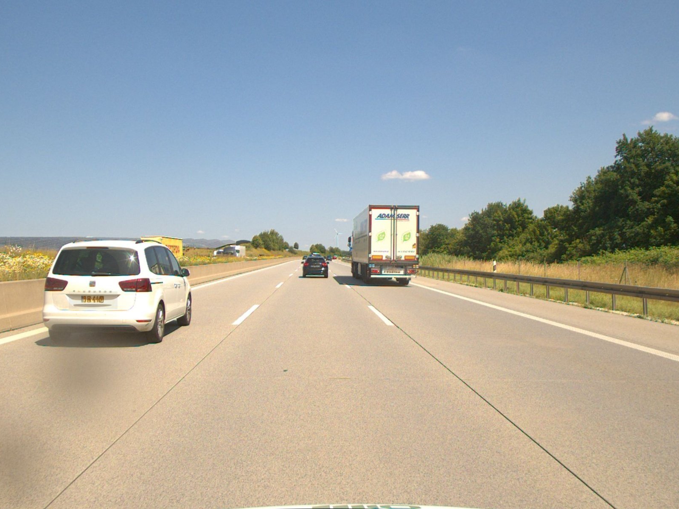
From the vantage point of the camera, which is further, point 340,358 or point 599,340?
point 599,340

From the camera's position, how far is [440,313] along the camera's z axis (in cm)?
1825

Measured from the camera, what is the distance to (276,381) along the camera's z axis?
26.9 ft

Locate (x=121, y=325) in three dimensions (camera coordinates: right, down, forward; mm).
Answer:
(-2971, 928, 9304)

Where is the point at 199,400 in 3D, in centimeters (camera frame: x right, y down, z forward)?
(-147, 145, 715)

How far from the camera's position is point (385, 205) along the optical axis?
34.4 m

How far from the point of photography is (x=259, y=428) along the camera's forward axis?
19.7ft

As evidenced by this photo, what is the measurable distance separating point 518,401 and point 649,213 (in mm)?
70707

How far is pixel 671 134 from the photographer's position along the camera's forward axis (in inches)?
2564

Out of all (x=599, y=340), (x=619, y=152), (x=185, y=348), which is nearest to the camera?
(x=185, y=348)

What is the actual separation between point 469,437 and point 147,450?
2629 millimetres

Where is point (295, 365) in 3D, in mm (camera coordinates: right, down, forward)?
(-603, 1452, 9412)

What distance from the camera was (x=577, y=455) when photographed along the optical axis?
525 centimetres

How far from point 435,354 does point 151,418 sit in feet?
17.6

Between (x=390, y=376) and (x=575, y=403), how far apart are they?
2.36m

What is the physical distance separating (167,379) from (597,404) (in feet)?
16.1

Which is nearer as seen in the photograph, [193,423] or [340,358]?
[193,423]

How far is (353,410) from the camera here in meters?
6.75

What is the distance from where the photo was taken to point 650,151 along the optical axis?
68787mm

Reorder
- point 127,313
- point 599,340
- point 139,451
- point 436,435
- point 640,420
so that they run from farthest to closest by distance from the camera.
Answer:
point 599,340, point 127,313, point 640,420, point 436,435, point 139,451

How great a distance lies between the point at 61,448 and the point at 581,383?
591 centimetres

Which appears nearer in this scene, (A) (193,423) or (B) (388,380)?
(A) (193,423)

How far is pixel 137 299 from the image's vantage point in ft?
33.3
